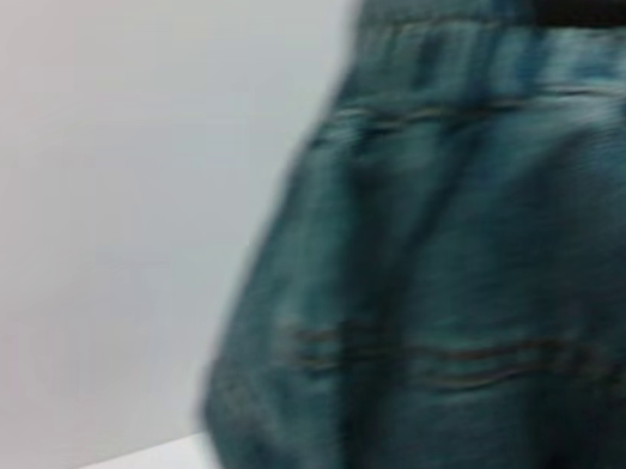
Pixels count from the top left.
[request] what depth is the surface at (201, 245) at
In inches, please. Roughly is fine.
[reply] 15 inches
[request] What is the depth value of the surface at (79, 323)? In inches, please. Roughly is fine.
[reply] 15 inches
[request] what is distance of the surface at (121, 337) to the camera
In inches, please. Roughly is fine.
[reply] 15 inches
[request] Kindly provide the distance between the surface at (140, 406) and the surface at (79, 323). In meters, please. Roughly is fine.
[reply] 0.07 meters
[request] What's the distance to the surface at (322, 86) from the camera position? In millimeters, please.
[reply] 368 millimeters
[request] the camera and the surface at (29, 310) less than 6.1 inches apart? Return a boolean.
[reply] false
